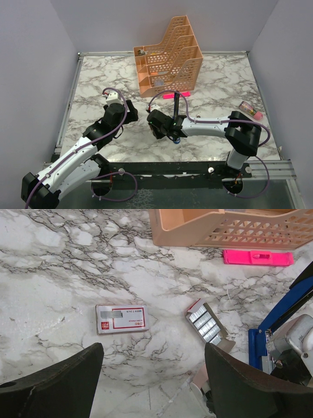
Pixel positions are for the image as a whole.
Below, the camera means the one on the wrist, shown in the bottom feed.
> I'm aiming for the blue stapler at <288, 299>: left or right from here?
right
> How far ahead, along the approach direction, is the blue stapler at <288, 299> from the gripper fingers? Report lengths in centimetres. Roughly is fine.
13 centimetres
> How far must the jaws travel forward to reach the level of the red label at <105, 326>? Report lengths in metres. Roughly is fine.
0.08 metres
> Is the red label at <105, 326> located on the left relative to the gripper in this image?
yep
